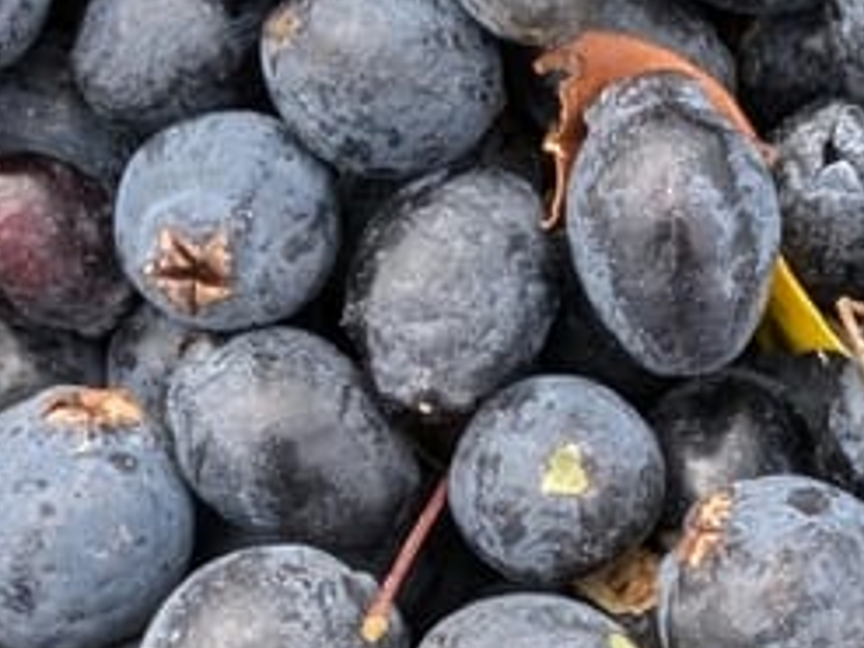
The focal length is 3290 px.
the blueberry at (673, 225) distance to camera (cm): 14.7
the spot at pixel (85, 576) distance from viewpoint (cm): 15.2
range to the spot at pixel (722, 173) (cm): 14.8
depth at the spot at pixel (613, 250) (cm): 14.8
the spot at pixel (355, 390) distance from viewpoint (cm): 15.4
